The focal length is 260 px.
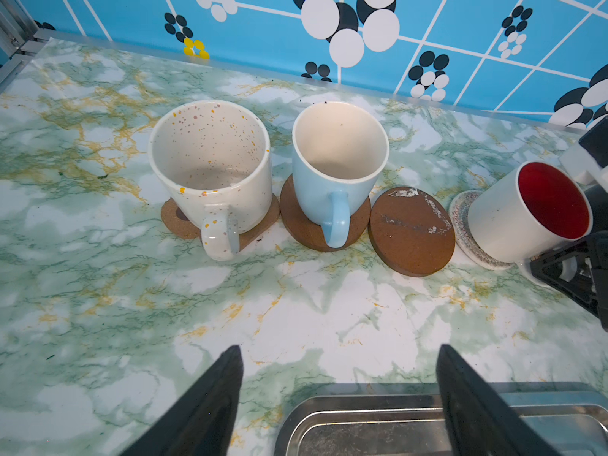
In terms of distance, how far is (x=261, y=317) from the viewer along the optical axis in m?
0.26

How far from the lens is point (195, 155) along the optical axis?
0.871 feet

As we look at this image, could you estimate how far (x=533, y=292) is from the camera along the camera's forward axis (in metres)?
0.28

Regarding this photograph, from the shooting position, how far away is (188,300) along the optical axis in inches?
10.40

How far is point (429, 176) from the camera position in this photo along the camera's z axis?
342 millimetres

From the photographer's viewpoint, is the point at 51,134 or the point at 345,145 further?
the point at 51,134

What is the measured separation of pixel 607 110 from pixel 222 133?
693 mm

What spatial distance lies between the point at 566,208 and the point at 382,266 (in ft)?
0.67

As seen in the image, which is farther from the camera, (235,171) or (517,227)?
(235,171)

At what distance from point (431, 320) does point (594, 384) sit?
0.19m

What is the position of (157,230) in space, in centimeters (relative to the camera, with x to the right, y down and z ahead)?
(-14.9, 0.1, 28.9)

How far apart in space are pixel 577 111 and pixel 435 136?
0.34 m

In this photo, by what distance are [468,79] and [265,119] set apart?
1.170 feet

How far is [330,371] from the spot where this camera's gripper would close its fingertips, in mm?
168

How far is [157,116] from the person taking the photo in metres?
0.35

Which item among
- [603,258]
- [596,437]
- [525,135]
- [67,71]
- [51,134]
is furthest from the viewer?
[525,135]

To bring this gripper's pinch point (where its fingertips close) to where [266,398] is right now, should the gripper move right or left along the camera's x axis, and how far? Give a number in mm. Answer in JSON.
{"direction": "left", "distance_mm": 42}

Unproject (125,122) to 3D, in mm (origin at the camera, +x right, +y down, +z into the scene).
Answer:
(-217, -124, 342)

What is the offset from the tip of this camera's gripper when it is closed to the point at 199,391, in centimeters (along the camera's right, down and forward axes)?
(-4.0, -0.4, -2.0)

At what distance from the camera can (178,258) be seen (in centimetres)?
27.9

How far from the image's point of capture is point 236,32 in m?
0.39

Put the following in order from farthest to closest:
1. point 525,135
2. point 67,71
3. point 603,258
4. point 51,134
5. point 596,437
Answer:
point 525,135 > point 67,71 > point 51,134 > point 596,437 > point 603,258

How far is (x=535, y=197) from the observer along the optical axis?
26.5 centimetres

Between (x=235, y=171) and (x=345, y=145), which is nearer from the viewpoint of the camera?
(x=345, y=145)

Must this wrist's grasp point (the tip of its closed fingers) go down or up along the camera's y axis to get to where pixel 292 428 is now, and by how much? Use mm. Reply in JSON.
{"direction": "down", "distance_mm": 104}

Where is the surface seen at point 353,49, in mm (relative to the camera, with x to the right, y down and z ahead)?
(81, -268, 386)

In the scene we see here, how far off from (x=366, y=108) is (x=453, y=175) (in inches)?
6.51
